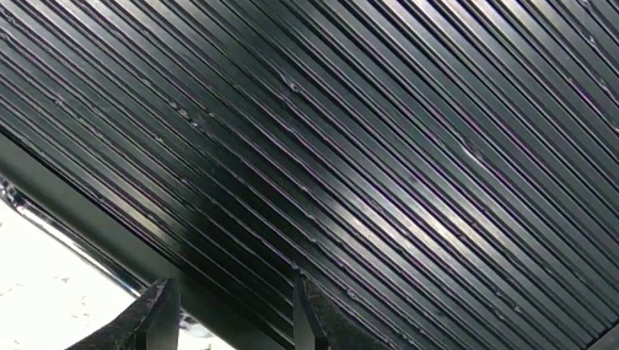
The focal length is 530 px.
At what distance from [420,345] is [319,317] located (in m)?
0.073

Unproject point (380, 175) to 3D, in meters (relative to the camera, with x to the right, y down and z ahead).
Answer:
(0.020, 0.000, 0.154)

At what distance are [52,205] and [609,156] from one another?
0.161m

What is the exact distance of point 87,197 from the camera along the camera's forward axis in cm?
14.9

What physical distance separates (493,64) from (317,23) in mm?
49

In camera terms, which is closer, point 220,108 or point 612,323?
point 220,108

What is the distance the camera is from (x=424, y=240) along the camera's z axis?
0.161 metres

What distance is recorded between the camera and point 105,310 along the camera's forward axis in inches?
8.91

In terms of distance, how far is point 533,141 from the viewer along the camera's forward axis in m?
0.156

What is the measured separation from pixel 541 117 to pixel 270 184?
3.01 inches

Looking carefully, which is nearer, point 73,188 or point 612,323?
point 73,188

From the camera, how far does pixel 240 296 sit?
0.160 meters

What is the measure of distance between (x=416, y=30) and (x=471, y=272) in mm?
73

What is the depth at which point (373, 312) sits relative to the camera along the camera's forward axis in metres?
0.166

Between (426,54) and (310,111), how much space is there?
3.4 centimetres

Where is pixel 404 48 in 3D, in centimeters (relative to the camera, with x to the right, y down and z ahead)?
(2.5, -3.3, 14.7)

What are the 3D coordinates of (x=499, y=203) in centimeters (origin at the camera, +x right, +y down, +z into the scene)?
(5.4, 0.9, 16.0)

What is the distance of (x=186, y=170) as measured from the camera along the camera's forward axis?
0.490 ft

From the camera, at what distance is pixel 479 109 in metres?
0.153

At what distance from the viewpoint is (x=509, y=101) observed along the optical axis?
154 mm
